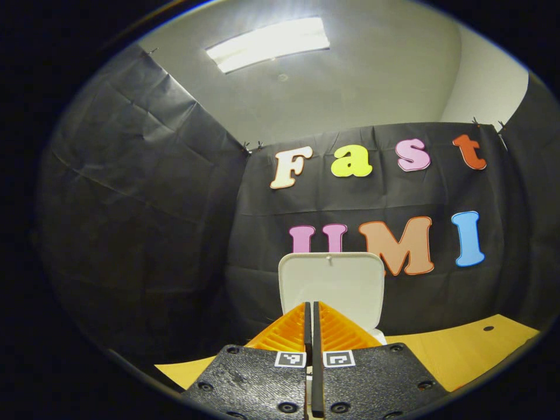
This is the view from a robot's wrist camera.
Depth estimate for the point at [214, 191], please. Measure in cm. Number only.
98.4
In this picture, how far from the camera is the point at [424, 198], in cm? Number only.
64.7
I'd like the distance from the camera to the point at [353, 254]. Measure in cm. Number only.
28.2
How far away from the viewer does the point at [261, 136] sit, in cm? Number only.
240.2
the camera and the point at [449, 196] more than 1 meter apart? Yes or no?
No
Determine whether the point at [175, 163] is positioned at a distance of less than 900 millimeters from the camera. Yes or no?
Yes
